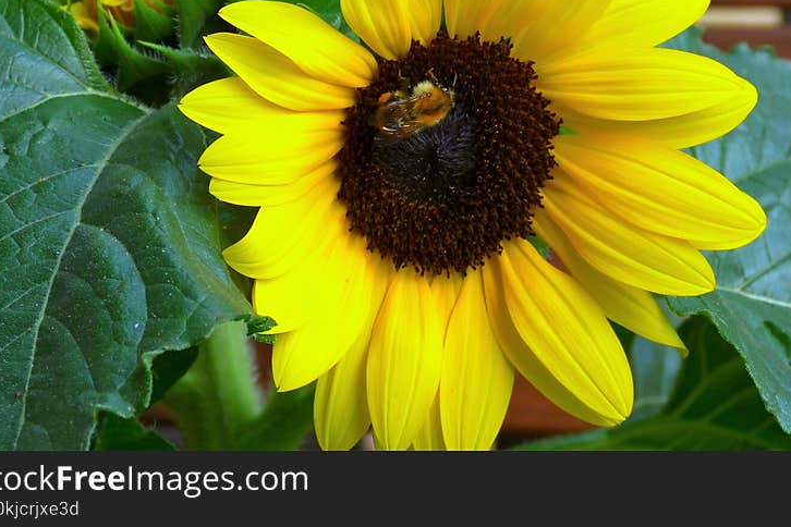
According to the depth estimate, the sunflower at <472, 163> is 0.32 m from the camera.
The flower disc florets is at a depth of 0.32 m.
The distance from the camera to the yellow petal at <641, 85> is 0.30 m.
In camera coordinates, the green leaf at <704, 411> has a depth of 0.40 m.
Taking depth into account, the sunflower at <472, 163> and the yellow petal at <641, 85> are 0.04 m apart.
